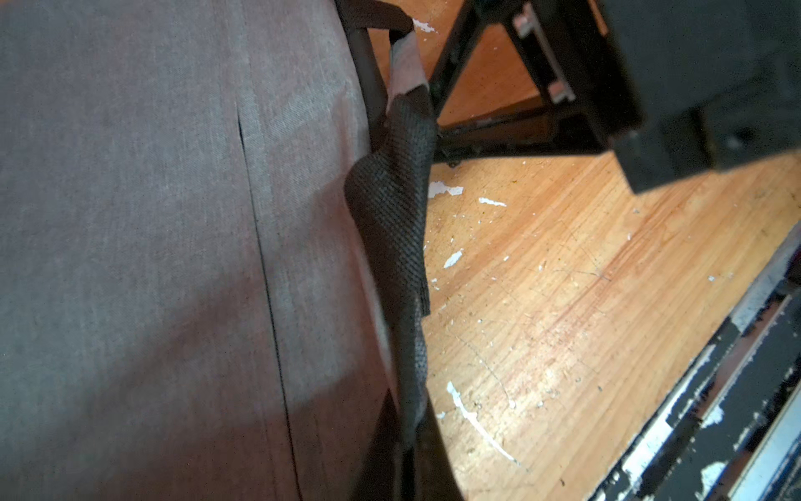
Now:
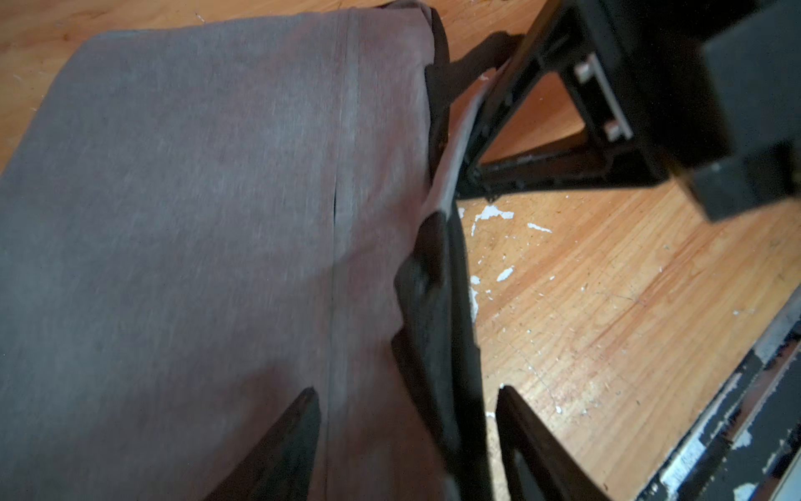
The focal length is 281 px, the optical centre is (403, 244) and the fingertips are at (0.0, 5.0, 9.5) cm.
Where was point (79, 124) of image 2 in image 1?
out of view
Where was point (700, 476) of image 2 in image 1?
[665, 459]
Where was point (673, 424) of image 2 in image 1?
[638, 408]
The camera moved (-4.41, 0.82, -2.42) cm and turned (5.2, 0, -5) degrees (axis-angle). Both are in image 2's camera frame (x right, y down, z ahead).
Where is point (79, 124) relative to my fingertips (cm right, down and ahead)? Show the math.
Match in image 1: out of view, so can't triangulate
Depth ≈ 17.7 cm
Right of the camera ≈ -20.5 cm
Down from the camera ≈ -7.1 cm
Offset = (right, down, depth) - fingertips = (-20.5, -7.1, 17.7) - (0.0, 5.0, 9.5) = (-20.5, -12.1, 8.2) cm
Between the fingers? no
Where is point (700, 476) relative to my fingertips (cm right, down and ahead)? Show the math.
Match in image 1: (665, 459)
Lens distortion: small
Corrected for the turn = (665, 459) rotated by (-5.2, 0, 5) degrees = (664, 527)
Parallax in y = 527 - 476 = 51 px
Pixels from centre = 527 - 244 = 283 px
Depth = (focal length * move down - pixels from centre * move ahead) / parallax = (281 * 0.82 - 283 * (-2.42)) / 51 = (230.42 - (-684.86)) / 51 = 915.28 / 51 = 17.9 cm
Right of the camera ≈ 19.0 cm
Down from the camera ≈ 14.0 cm
Offset = (right, down, depth) - fingertips = (19.0, 14.0, 17.9) - (0.0, 5.0, 9.5) = (19.0, 9.0, 8.4) cm
Between the fingers? no
